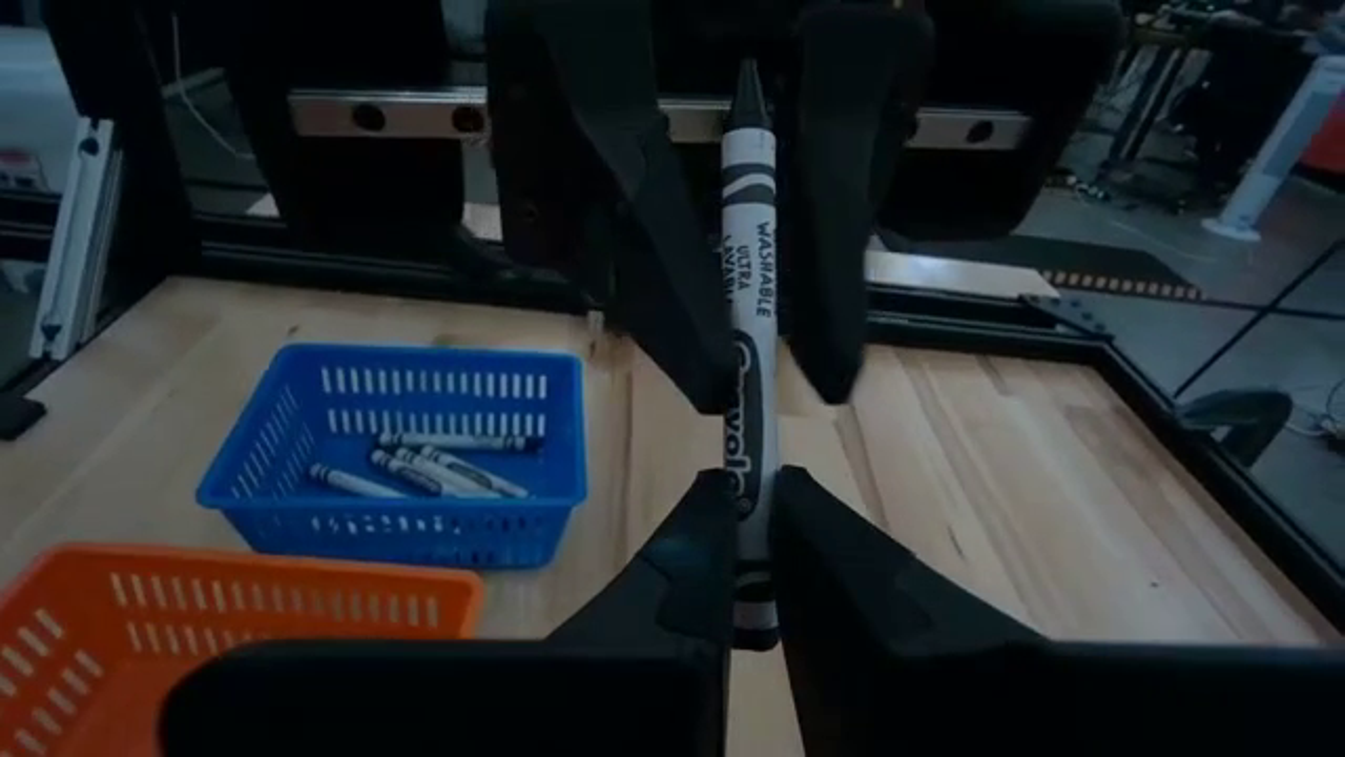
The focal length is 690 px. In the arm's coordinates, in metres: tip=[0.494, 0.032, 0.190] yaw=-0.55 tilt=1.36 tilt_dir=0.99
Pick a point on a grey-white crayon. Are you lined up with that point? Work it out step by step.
Grey-white crayon: at (747, 369)
Going straight down, the gripper lands at: (747, 497)
Error right in the picture: about -0.004 m
Error up in the picture: about 0.005 m
Picture right, in the arm's axes = (cos(yaw), sin(yaw)) = (cos(-0.55), sin(-0.55)) = (0.853, -0.523)
Picture up, in the arm's axes = (-sin(yaw), cos(yaw)) = (0.523, 0.853)
Move = error right * picture right + error up * picture up = -0.004 * (0.853, -0.523) + 0.005 * (0.523, 0.853) = (-0.001, 0.006) m
New position = tip + move = (0.494, 0.032) + (-0.001, 0.006) = (0.493, 0.038) m
Distance to move = sqrt((-0.001)^2 + 0.006^2) = 0.006 m
Lined up (within 0.02 m)? 0.006 < 0.02, so yes
